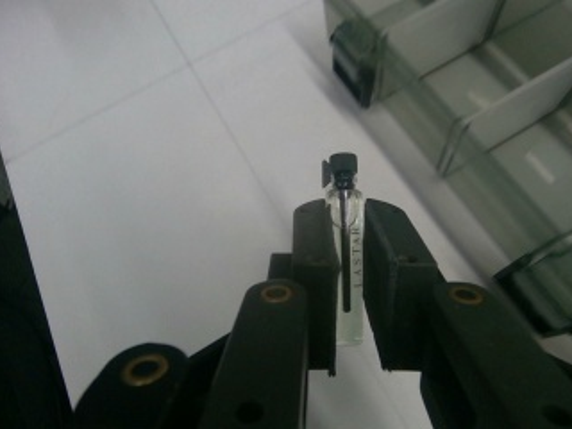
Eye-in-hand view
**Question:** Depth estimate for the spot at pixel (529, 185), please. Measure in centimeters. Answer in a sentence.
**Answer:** The spot at pixel (529, 185) has a depth from the camera of 15.5 centimeters.

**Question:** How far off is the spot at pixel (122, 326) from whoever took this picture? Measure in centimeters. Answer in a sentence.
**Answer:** In this image, the depth of the spot at pixel (122, 326) is roughly 16.6 centimeters.

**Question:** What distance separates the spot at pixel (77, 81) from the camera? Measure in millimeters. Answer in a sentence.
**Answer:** The camera sees the spot at pixel (77, 81) at a depth of 219 millimeters.

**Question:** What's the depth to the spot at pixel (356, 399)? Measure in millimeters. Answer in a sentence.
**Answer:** The spot at pixel (356, 399) is at a depth of 141 millimeters.

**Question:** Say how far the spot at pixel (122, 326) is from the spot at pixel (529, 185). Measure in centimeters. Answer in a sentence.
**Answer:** The distance separating the spot at pixel (122, 326) and the spot at pixel (529, 185) is roughly 18.0 centimeters.

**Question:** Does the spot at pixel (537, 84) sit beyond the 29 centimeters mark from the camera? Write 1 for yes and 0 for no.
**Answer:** 0

